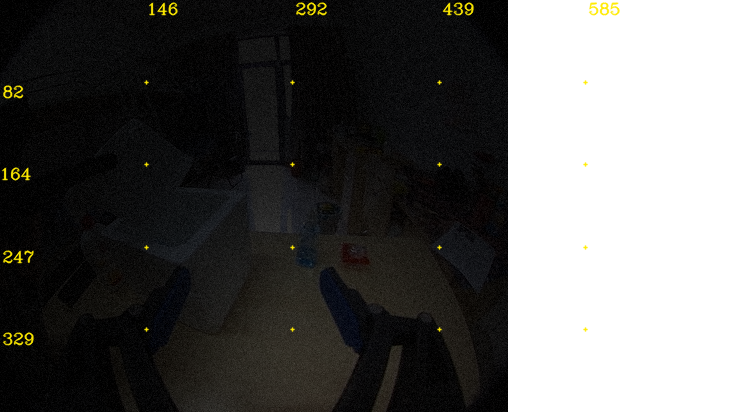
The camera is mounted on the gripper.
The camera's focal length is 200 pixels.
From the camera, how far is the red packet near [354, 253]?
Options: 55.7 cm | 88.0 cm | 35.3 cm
35.3 cm

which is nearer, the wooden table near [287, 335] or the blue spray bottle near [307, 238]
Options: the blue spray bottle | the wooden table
the wooden table

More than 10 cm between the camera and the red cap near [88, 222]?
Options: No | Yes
Yes

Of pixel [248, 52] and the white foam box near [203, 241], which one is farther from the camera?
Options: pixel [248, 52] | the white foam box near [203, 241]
pixel [248, 52]

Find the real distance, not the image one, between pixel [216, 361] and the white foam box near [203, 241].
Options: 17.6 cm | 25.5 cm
17.6 cm

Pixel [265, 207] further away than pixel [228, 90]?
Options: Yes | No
No

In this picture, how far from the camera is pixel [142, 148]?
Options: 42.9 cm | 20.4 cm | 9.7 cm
20.4 cm

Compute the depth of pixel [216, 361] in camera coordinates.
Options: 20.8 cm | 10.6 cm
20.8 cm

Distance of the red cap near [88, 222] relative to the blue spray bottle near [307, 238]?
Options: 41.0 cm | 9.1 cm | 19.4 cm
41.0 cm

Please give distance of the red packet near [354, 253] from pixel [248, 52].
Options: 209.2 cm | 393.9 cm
393.9 cm

